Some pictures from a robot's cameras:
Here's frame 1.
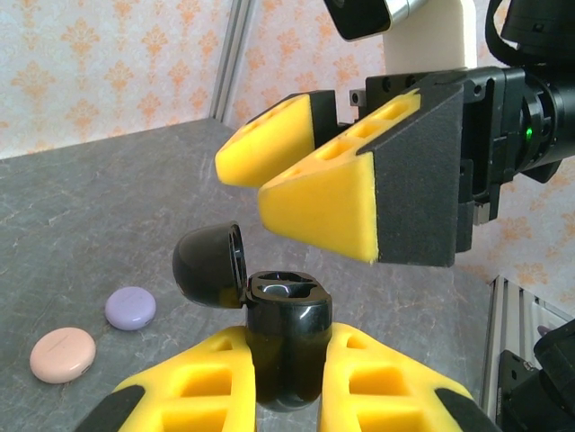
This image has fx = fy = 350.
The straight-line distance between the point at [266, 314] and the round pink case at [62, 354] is thirty-one centimetres.
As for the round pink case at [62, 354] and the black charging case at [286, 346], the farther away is the round pink case.
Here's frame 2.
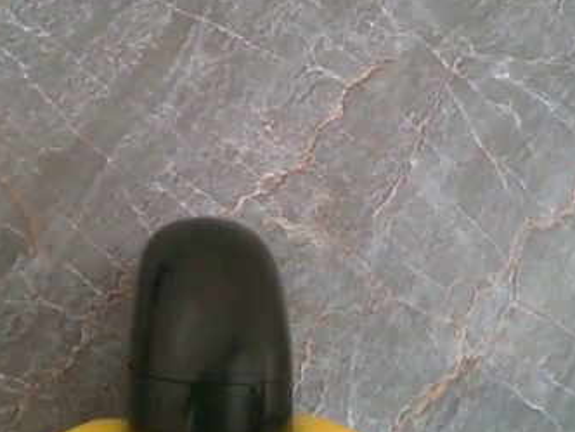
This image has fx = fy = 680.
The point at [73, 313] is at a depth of eleven centimetres.
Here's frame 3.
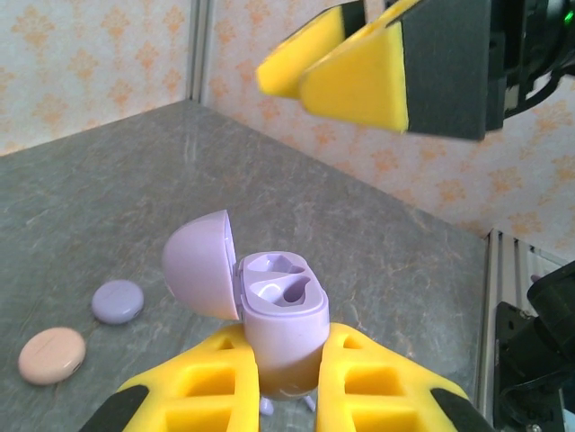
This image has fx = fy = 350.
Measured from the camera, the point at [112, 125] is sixty-six centimetres away.
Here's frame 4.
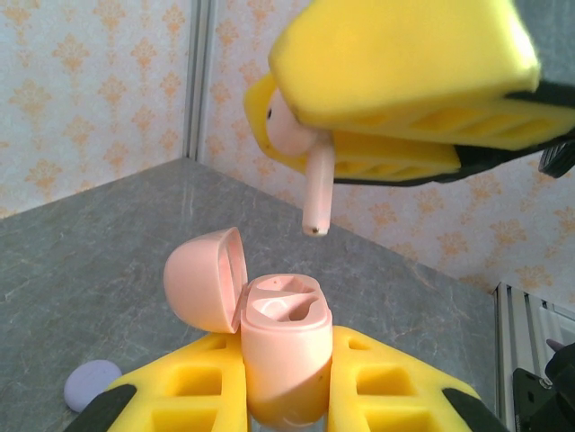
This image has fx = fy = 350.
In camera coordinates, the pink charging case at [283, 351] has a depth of seven centimetres.
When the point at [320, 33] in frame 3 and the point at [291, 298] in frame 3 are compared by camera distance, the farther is the point at [320, 33] in frame 3.
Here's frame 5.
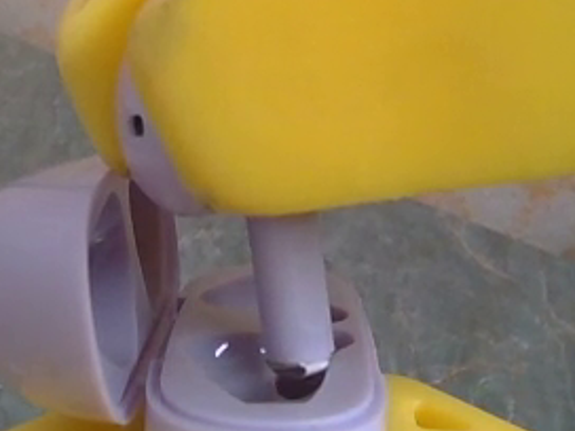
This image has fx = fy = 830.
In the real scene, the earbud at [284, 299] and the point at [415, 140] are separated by two centimetres, point to point.
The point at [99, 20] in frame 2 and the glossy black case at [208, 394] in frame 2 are eight centimetres apart.
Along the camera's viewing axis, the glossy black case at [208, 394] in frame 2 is seven centimetres out.
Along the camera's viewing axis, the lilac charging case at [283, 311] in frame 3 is eight centimetres out.
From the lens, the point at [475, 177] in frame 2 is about fifteen centimetres away.
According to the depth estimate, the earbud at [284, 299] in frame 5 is seven centimetres from the camera.
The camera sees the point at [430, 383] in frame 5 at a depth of fifty-two centimetres.
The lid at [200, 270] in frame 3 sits eight centimetres from the camera.
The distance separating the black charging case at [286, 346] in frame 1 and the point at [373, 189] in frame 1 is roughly five centimetres.
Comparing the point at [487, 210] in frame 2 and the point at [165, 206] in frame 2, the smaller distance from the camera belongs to the point at [165, 206] in frame 2.
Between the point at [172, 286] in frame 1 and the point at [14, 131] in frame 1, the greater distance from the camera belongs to the point at [14, 131] in frame 1.
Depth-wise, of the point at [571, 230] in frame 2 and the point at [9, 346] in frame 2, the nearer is the point at [9, 346] in frame 2.
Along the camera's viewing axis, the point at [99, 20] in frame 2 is twelve centimetres out.
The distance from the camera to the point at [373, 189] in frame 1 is ten centimetres.
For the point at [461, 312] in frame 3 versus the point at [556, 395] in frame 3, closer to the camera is the point at [556, 395] in frame 3.
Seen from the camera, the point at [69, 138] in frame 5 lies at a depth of sixty-four centimetres.
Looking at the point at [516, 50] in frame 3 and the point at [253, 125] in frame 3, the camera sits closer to the point at [516, 50] in frame 3.
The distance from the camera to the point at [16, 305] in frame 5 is six centimetres.
